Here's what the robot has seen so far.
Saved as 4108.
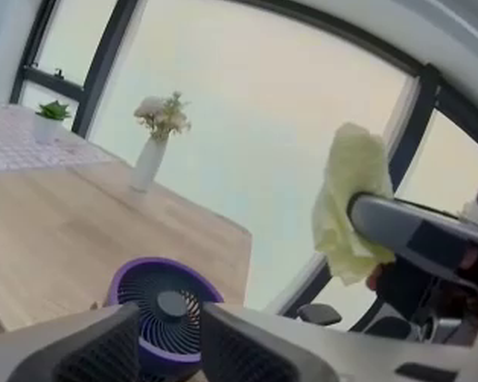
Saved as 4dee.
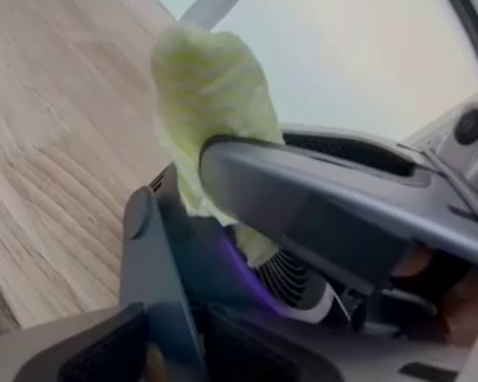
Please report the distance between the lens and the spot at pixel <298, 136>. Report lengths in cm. 11.0 cm
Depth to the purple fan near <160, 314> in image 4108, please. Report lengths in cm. 22.6 cm
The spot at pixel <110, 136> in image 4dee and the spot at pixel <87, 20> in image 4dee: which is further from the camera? The spot at pixel <87, 20> in image 4dee
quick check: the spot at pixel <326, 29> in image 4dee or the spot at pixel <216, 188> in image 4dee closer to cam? The spot at pixel <216, 188> in image 4dee
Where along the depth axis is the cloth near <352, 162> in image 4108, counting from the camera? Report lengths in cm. 15.0 cm
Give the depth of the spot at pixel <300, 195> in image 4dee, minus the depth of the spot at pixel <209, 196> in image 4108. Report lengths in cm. -117.5 cm
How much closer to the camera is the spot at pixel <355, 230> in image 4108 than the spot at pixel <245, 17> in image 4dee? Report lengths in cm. 74.3 cm
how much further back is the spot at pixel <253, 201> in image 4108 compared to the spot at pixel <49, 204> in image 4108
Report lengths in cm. 84.7 cm
